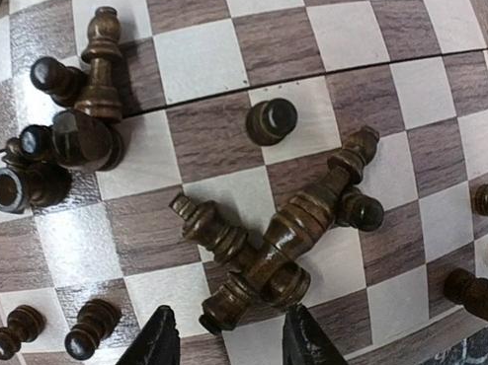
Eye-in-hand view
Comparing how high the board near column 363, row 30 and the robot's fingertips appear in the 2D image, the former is higher.
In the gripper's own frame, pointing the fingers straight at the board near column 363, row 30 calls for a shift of 5.4 centimetres right and 7.7 centimetres up.
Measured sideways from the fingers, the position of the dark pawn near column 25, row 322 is 8.1 centimetres left.
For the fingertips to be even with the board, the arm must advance 7.4 centimetres.
